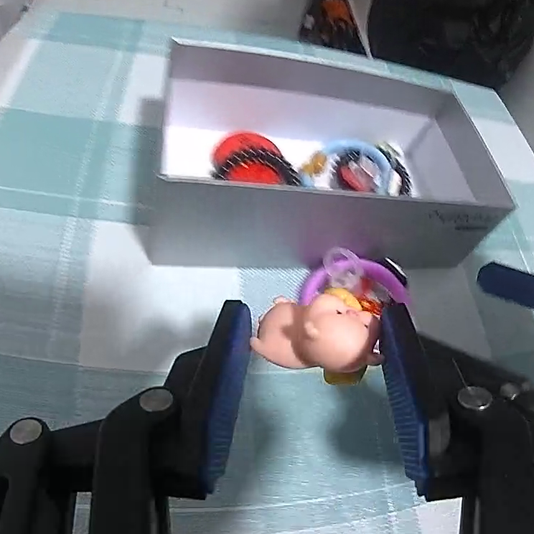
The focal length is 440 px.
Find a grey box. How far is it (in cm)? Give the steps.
Location: (219, 90)
Edge pixels: (160, 151), (507, 188)
Apparent size = √((507 − 160)² + (188 − 151)²) = 349 px
Actual size ≈ 19.6 cm
Depth = focal length × actual size / apparent size = 440 × 19.6 / 349 = 24.7 cm
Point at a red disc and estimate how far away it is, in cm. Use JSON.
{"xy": [242, 138], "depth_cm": 25.7}
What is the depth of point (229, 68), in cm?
22.9
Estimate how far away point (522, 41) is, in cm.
50.8
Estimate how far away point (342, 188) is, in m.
0.264
